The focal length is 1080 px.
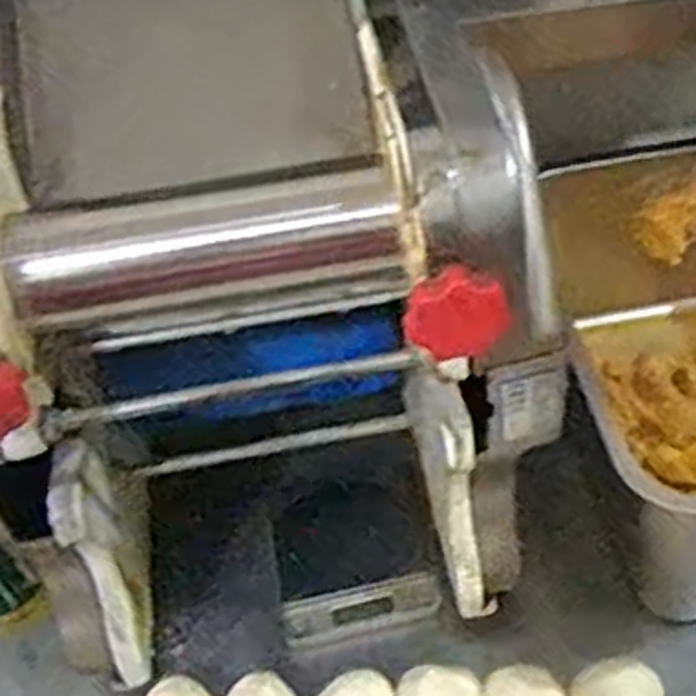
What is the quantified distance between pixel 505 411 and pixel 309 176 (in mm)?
155

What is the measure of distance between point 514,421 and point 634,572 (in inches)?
7.40

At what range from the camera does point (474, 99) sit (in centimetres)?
51.7

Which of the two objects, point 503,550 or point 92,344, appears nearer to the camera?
point 92,344

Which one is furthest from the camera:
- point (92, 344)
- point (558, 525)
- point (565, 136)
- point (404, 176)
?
point (565, 136)

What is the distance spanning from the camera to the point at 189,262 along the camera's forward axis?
52.0 cm

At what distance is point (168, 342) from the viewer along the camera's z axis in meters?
0.547

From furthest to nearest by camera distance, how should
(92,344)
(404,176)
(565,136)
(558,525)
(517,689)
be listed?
(565,136) > (558,525) > (517,689) > (92,344) > (404,176)

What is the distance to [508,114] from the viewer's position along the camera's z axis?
0.530 metres

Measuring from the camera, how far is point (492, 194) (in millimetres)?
475

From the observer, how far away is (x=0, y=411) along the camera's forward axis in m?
0.471

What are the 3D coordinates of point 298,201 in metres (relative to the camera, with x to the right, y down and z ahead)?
(-0.023, -0.069, 0.516)

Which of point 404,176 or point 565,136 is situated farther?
point 565,136

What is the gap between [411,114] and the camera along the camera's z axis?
49.7 cm

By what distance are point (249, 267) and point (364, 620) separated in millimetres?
299

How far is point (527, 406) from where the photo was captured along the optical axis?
559mm

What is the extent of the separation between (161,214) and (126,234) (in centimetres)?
1.8

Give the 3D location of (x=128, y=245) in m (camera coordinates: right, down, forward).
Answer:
(-0.101, -0.047, 0.513)

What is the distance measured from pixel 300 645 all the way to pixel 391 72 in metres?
0.385

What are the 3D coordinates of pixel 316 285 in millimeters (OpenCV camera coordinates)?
(-15, -30, 536)

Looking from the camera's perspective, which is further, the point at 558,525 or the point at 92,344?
the point at 558,525

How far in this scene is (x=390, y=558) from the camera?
2.361ft

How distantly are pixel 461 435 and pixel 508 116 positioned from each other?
0.173 meters
